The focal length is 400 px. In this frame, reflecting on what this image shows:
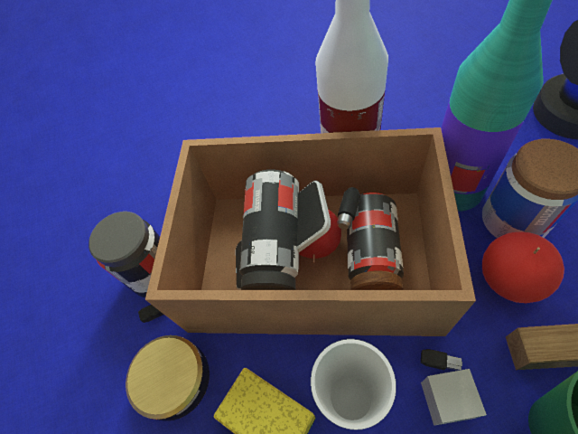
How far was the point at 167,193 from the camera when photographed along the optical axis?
0.593 meters

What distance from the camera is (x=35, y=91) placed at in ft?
2.492

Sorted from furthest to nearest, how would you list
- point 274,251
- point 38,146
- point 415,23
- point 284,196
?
1. point 415,23
2. point 38,146
3. point 284,196
4. point 274,251

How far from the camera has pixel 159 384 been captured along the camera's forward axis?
0.419m

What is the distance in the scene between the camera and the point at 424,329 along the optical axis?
0.423 meters

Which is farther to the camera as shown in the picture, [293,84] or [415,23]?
[415,23]

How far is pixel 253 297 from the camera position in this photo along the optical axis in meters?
0.366

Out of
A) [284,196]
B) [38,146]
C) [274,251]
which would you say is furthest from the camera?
[38,146]

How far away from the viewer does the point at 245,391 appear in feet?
1.325

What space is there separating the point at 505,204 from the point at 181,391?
0.406 metres

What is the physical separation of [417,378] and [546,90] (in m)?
0.440

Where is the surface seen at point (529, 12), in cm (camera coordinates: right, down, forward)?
(18.9, -16.1, 31.1)

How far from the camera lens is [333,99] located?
425 millimetres

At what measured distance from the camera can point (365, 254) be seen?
0.437 metres

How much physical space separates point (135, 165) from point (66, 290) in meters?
0.212

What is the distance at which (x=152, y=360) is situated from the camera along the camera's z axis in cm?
43.3

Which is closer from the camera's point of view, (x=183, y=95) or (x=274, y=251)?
(x=274, y=251)

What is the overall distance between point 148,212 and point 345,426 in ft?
1.330

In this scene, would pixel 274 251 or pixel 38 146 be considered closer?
pixel 274 251

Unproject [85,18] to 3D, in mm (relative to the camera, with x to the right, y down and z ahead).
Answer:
(-449, -437, 872)

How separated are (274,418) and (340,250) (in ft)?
0.696

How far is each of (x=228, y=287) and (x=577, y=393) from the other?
37.9 cm

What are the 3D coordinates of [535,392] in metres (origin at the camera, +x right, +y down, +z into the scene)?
(0.251, 0.179, 0.404)
